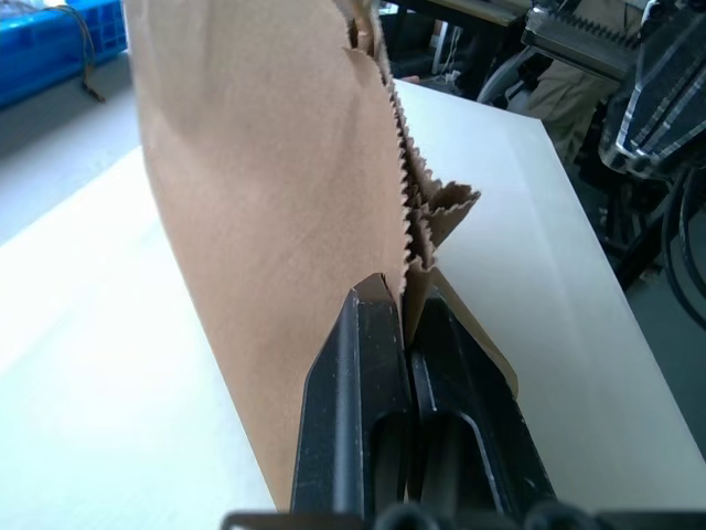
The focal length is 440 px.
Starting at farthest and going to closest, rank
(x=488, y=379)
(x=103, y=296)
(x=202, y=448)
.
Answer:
(x=103, y=296), (x=202, y=448), (x=488, y=379)

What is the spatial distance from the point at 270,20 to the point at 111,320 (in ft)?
0.537

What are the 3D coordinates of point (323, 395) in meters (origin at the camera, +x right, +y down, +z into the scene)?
(-0.004, 0.019, 0.063)

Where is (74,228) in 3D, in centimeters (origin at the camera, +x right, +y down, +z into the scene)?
(-16.7, -2.2, 25.8)

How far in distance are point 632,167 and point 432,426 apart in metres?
0.069

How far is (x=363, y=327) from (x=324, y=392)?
1.2 centimetres

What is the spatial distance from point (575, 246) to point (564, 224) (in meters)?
0.033

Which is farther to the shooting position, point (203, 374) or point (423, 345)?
point (203, 374)

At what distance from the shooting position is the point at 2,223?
251 millimetres

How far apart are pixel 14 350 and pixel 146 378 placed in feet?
0.197

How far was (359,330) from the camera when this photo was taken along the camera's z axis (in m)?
0.068

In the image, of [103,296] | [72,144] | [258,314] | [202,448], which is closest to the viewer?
[258,314]

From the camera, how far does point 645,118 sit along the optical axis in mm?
92

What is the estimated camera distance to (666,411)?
235mm

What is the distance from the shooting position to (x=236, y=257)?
151 mm

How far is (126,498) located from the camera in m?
0.155

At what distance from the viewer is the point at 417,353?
0.218ft

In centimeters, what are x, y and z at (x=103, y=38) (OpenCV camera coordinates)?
(-24.4, -22.1, 41.9)

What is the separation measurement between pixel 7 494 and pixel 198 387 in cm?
7.1

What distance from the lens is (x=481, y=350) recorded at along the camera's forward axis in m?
0.067

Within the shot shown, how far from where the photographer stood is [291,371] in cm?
11.8

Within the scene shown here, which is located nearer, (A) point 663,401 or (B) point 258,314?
(B) point 258,314

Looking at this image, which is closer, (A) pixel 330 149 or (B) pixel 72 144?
(A) pixel 330 149
